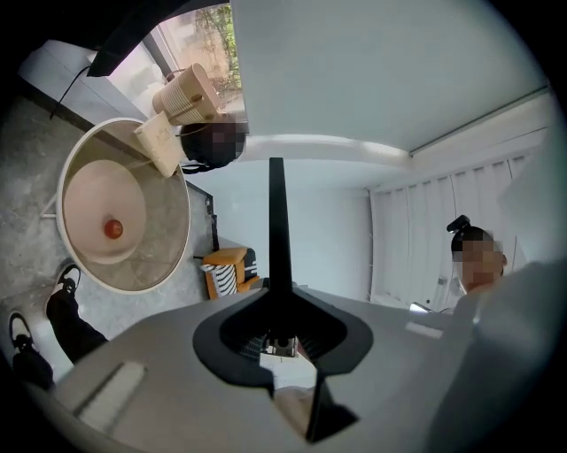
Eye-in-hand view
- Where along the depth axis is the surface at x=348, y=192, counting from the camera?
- roughly 2.09 m
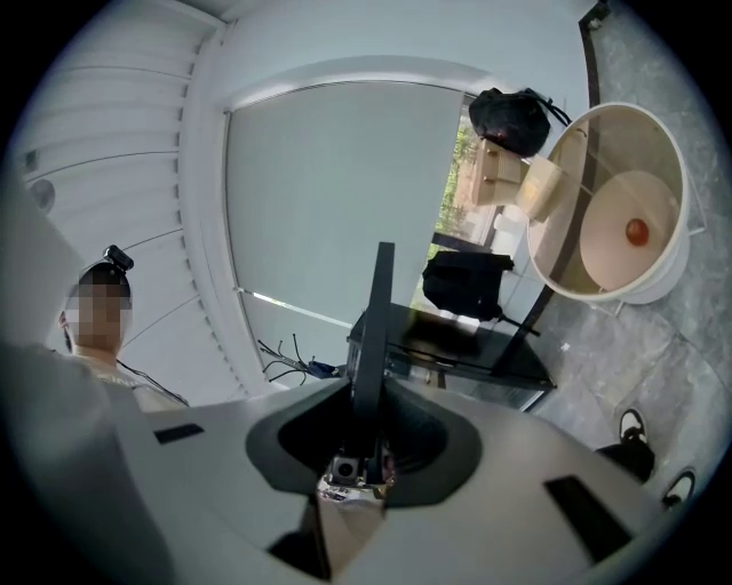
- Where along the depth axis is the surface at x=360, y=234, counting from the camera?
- roughly 1.04 m
